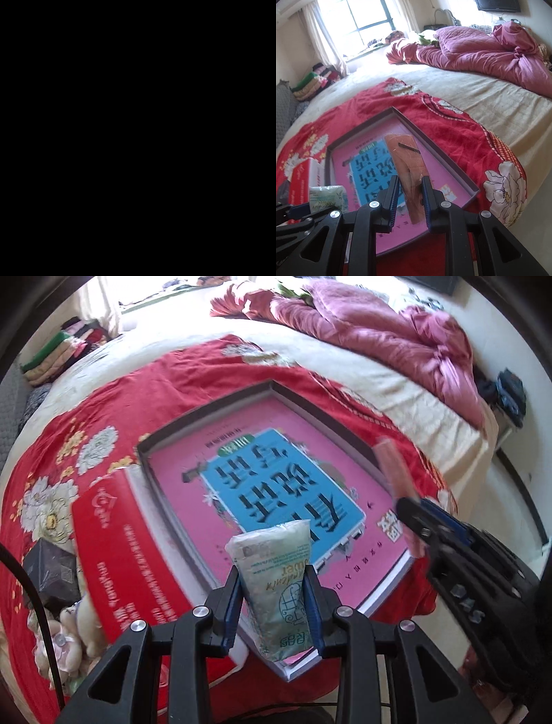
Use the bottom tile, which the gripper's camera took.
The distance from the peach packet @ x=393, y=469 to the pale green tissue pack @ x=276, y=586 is 0.115 m.
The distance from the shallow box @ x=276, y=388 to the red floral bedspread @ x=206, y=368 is 0.165 m.
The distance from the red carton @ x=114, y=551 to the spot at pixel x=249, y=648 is 0.119 m.
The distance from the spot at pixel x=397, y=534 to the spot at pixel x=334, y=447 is 0.134 m.
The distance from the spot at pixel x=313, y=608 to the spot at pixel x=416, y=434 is 0.365 m.
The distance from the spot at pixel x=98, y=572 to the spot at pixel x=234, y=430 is 0.229 m.
